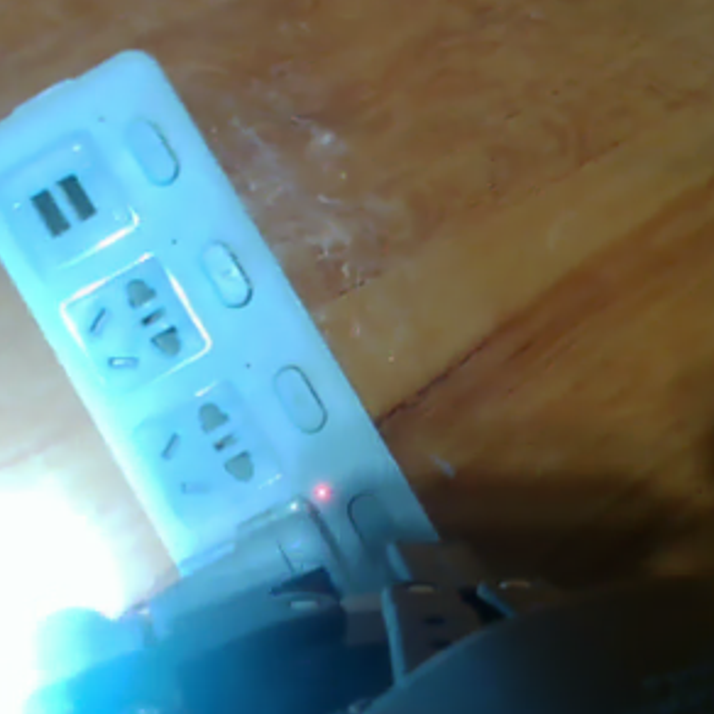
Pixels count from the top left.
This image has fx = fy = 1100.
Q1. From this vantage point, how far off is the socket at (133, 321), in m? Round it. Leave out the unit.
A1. 0.32

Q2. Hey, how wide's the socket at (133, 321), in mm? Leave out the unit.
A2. 33

